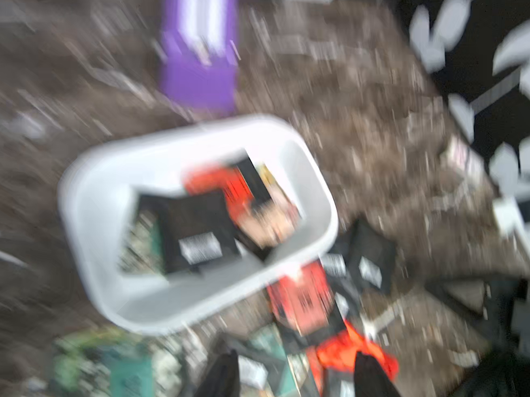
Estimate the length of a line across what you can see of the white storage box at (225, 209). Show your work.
True size: about 24.6 cm
Edges: (74, 259), (322, 177)
Apparent size = sqrt((322 - 74)^2 + (259 - 177)^2) = 261 px
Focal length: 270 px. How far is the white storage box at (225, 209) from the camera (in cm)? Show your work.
Depth = focal length * true size / apparent size = 270 * 24.6 / 261 = 25.4 cm
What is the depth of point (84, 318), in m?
0.253
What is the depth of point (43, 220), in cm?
26.7
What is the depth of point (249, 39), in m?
0.458
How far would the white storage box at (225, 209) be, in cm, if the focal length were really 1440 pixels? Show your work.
Depth = focal length * true size / apparent size = 1440 * 24.6 / 261 = 135.7 cm
